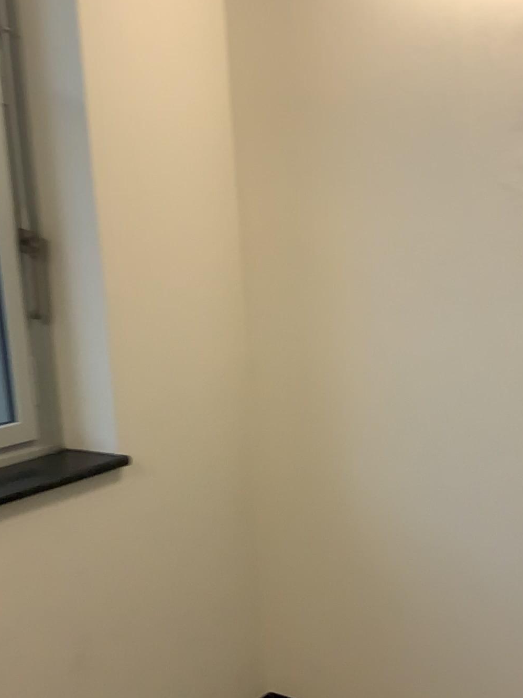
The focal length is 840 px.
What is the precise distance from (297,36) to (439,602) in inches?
68.8

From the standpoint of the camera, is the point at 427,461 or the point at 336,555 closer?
the point at 427,461

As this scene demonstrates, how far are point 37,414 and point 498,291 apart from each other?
4.36 feet

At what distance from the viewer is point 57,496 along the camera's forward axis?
7.09ft

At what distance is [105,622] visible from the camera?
231 cm

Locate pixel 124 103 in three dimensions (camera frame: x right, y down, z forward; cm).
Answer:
(-38, -68, 235)

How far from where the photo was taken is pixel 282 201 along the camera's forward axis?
2.65m

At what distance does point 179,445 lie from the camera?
2.59 meters

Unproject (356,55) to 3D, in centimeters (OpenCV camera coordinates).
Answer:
(27, -83, 244)

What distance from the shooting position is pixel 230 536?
9.18ft

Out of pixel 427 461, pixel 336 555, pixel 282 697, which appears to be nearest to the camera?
pixel 427 461

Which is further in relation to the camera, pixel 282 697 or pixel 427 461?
pixel 282 697

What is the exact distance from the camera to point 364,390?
2.56 m

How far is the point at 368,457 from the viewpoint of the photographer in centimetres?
258

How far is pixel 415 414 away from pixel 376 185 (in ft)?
2.21

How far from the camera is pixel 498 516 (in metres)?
2.35

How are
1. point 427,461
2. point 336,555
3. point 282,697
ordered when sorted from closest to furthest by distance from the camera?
point 427,461 < point 336,555 < point 282,697

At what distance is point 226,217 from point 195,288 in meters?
0.28

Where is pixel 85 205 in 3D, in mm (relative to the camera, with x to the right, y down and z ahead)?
(-473, -383, 2270)

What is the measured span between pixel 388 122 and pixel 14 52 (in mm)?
1055

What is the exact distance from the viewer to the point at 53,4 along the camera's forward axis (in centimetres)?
225

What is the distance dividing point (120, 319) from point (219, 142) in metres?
0.73
